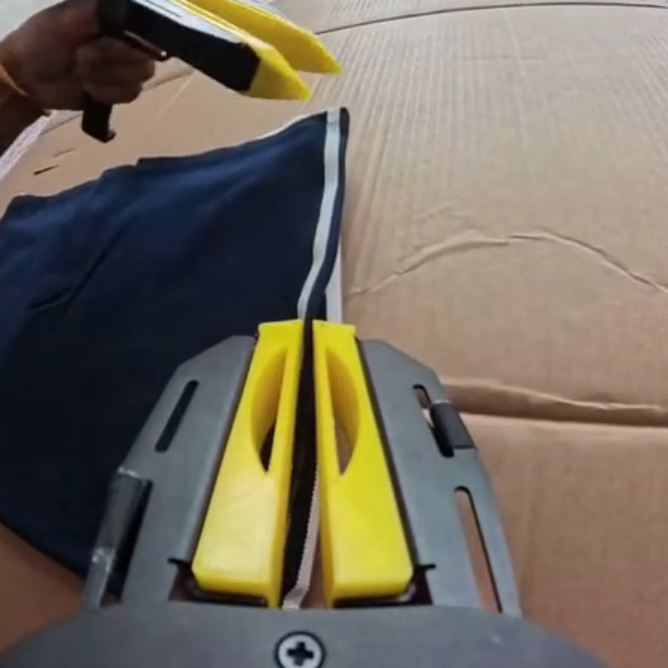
point (410, 170) camera depth (centimeters): 46.8
point (583, 350) camera depth (centimeters): 30.3
point (216, 194) camera depth (centimeters): 49.5
point (644, 371) camera depth (centimeters): 27.7
